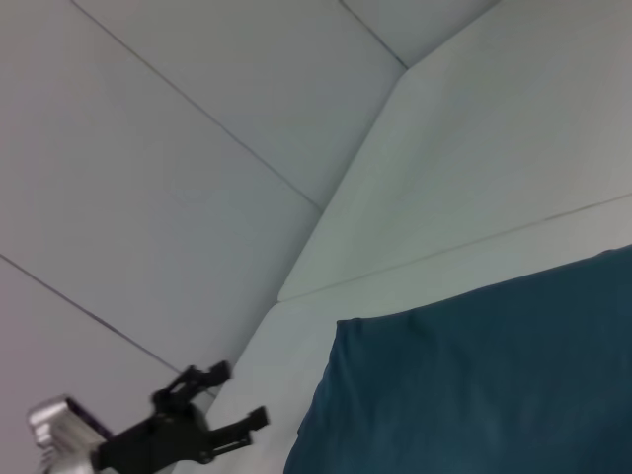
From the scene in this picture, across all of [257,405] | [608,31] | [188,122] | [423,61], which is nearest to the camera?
[608,31]

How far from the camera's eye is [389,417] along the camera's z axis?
0.52 m

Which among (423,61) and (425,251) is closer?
(425,251)

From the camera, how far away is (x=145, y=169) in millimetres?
957

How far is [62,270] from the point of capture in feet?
2.85

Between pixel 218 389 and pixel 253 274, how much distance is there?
0.20 m

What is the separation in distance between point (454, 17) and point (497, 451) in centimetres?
90.0

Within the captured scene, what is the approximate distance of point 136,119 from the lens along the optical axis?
96.2cm

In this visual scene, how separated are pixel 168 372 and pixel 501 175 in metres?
0.58

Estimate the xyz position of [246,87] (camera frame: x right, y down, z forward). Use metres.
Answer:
(-0.135, -0.273, 1.075)

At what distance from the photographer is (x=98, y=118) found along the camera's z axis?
36.68 inches

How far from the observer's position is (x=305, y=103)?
3.719 feet

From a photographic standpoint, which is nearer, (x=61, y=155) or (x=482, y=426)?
(x=482, y=426)

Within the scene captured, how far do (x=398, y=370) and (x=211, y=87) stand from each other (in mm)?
670

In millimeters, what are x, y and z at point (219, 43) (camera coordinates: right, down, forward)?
(-180, -345, 1060)

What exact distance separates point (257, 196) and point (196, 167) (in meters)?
0.12

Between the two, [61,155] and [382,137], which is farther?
[382,137]

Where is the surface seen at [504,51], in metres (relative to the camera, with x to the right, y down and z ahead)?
(0.266, -0.274, 0.881)

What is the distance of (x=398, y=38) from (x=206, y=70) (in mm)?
407

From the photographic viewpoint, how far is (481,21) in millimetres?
1079

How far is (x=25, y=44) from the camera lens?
894mm

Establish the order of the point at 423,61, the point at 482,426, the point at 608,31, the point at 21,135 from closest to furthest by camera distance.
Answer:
the point at 482,426 → the point at 608,31 → the point at 21,135 → the point at 423,61

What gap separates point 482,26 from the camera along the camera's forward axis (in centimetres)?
105.0
